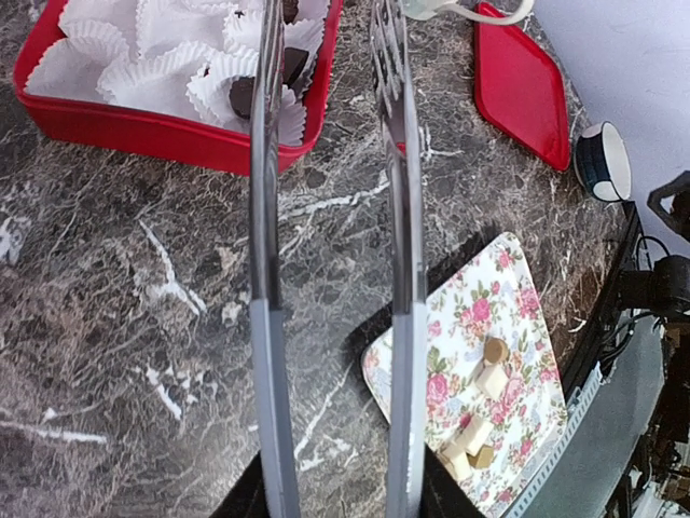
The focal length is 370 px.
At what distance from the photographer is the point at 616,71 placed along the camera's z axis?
17.26 inches

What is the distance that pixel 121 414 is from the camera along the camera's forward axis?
196 mm

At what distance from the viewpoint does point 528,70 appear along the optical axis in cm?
40.7

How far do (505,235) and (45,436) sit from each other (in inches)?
16.26

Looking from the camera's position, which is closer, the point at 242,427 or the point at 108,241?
the point at 108,241

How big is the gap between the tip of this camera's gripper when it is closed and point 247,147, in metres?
0.159

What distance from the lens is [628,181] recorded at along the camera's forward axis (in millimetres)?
417

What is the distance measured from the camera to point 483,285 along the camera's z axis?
334mm

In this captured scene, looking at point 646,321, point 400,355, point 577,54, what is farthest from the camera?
point 646,321

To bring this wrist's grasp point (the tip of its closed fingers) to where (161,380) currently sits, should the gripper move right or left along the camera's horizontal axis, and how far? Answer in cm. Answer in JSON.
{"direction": "left", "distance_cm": 11.4}

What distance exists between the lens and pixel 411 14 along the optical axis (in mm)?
309

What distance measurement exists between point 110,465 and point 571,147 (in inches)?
24.85

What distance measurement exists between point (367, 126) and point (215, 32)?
13.9 cm

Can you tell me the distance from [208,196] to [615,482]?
0.922 m

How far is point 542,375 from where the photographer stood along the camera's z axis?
379 mm

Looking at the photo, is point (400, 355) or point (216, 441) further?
point (216, 441)

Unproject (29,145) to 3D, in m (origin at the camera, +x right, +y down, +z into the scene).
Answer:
(-0.197, -0.074, 0.174)

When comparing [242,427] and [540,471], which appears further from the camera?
[540,471]

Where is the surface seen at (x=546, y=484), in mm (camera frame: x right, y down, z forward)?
(295, 314, 396)

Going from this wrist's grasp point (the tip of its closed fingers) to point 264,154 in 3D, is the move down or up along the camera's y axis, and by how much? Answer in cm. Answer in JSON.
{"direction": "up", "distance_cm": 7.5}

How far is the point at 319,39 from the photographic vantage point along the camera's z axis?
0.763ft

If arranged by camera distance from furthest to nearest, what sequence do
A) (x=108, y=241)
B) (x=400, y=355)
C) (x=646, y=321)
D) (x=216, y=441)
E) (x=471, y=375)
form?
(x=646, y=321), (x=471, y=375), (x=216, y=441), (x=108, y=241), (x=400, y=355)

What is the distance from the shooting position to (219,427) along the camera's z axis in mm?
224

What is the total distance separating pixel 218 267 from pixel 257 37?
0.538 ft

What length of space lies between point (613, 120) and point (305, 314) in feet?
2.072

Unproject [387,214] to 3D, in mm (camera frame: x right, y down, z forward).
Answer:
(41, -36, 290)

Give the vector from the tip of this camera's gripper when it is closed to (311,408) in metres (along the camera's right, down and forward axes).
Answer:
(-0.020, 0.054, 0.162)
